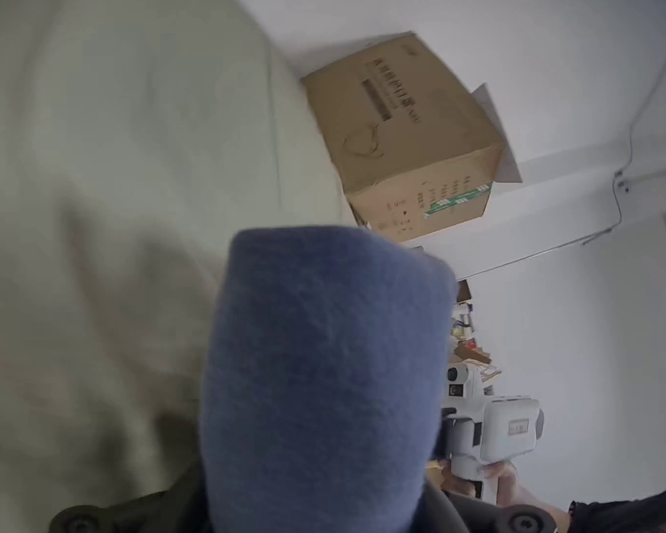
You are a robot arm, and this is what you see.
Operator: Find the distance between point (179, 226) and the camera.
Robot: 0.14 metres
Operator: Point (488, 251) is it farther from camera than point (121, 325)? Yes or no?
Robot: Yes
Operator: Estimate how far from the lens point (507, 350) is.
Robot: 2.73 metres
